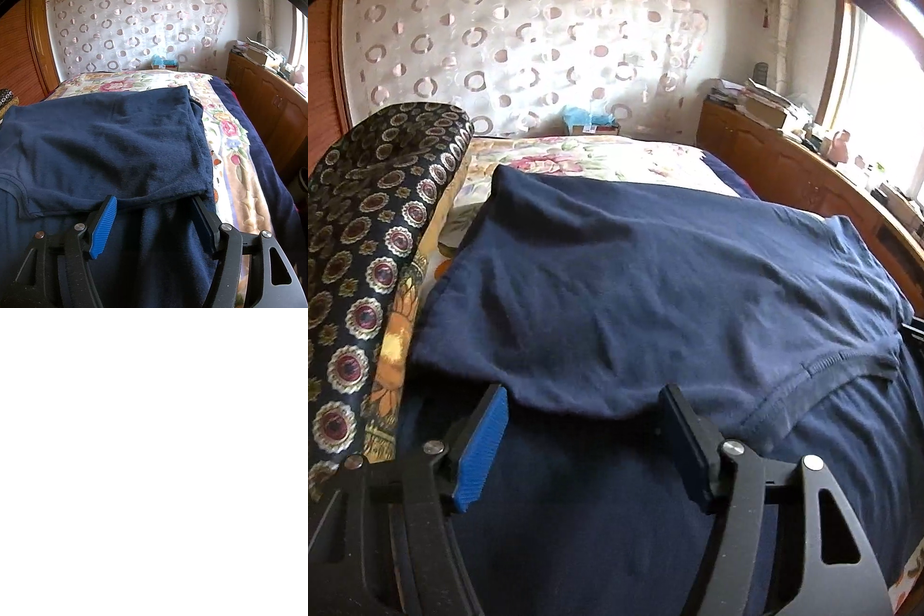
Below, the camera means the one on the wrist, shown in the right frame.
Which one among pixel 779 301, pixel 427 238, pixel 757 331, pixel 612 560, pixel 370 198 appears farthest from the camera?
pixel 779 301

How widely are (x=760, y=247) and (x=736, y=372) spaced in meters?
0.134

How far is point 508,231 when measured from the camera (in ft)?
0.580

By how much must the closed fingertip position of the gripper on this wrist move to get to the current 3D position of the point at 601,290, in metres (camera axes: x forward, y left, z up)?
(0.026, -0.008, 0.049)

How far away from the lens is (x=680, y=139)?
1811 millimetres

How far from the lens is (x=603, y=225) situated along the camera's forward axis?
7.18 inches

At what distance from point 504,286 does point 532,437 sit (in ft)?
0.258

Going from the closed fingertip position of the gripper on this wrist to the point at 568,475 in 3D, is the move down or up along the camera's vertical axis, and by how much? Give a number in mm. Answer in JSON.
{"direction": "down", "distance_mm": 25}

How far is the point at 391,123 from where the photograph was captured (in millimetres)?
144

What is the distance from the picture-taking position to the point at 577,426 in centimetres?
11.6

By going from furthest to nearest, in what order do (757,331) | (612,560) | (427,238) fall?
1. (757,331)
2. (427,238)
3. (612,560)

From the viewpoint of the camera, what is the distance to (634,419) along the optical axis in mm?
119

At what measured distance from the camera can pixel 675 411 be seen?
0.093 metres

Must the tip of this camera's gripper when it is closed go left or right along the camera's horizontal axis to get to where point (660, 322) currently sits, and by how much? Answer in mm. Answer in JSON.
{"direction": "right", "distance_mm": 38}

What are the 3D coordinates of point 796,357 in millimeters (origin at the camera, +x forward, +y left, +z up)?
(156, -114, -29)

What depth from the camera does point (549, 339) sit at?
132 millimetres

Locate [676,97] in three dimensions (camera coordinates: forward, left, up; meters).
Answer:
(1.564, -0.449, 1.405)

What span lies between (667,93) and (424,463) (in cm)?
210.8

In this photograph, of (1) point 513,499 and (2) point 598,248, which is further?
(2) point 598,248

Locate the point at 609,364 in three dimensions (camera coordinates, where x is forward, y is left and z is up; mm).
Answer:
(131, 2, -25)

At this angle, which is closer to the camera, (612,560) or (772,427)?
(612,560)

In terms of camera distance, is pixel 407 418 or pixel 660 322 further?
pixel 660 322

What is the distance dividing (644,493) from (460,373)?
0.303ft

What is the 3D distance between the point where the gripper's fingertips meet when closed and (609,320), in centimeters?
4.0

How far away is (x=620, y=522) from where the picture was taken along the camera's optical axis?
91mm

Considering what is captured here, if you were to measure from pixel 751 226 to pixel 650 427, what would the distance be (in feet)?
0.697

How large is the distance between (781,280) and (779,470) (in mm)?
164
